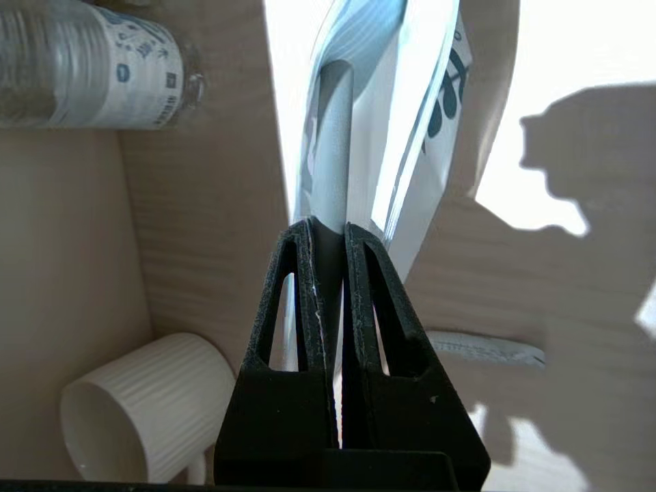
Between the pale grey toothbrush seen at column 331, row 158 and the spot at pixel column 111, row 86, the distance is 7 inches.
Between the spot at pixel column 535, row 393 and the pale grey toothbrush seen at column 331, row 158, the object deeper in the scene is the spot at pixel column 535, row 393.
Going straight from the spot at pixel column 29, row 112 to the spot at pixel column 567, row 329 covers 11 inches.
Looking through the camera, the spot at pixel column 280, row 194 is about 11 inches away.
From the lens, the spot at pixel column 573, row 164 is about 9 inches away.
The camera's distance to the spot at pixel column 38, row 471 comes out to 11 inches.
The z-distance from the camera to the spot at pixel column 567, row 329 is 9 inches.
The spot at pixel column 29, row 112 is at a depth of 8 inches.
